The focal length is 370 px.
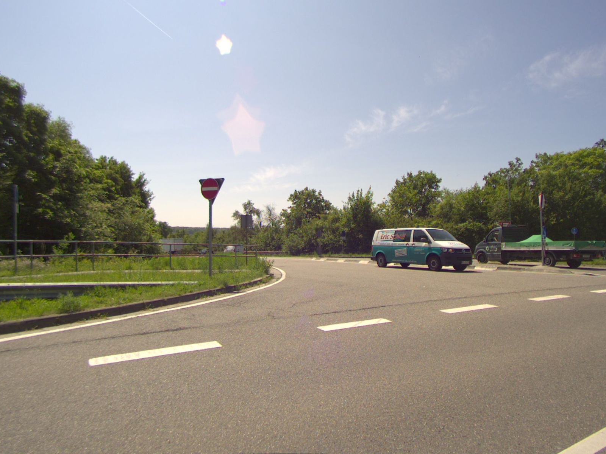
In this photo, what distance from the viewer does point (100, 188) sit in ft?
101

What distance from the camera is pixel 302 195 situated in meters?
56.6

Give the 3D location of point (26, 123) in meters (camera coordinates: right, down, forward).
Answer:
(-18.29, -6.56, 24.11)

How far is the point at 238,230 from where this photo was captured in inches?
2874

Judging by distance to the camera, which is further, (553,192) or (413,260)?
(553,192)

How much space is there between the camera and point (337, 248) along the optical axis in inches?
1775

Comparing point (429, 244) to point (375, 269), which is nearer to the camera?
point (375, 269)

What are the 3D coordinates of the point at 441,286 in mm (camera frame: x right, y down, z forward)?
(3642, 1514, 9983)

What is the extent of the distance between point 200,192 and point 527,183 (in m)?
38.7

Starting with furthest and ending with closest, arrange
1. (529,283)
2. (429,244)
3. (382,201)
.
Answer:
(382,201), (429,244), (529,283)

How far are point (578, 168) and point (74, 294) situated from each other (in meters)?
46.9

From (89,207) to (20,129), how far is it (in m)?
5.90

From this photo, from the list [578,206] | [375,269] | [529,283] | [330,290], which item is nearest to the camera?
[330,290]

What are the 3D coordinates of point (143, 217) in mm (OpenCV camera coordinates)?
(-15080, -877, 34806)

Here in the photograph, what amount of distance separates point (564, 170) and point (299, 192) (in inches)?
1336

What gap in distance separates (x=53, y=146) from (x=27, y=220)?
5477mm

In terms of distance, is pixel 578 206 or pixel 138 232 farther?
pixel 578 206

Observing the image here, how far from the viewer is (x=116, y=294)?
7195 mm

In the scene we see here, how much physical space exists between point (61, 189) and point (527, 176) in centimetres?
4250

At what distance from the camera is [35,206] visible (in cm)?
2076

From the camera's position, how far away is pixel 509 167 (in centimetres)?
4436

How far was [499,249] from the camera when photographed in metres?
23.1

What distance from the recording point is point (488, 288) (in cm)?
978
